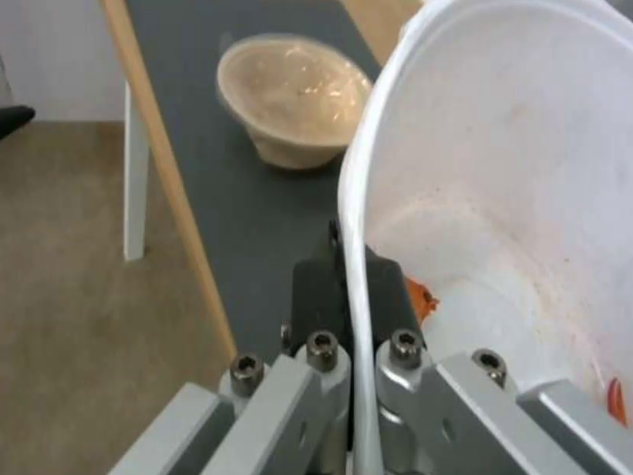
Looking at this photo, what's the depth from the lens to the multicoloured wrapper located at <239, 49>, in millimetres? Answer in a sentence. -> I don't see the multicoloured wrapper anywhere in the frame.
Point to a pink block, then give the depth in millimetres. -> I can't answer that: there isn't a pink block in the photo.
